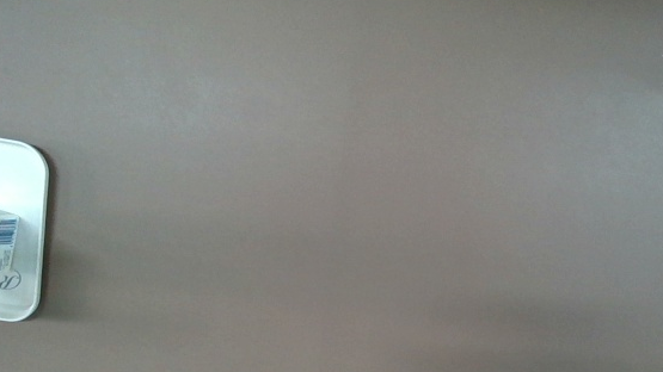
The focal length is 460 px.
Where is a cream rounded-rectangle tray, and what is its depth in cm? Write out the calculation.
Position in the image: (16, 174)
Endpoints: (16, 141), (16, 320)
Size in pixels = 320 - 141 = 179 px
Physical size ~ 21.8 cm
Depth = focal length * physical size / size in pixels = 460 * 21.8 / 179 = 56.0 cm
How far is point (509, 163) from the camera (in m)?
0.547
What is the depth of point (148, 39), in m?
0.526
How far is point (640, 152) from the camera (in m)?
0.544
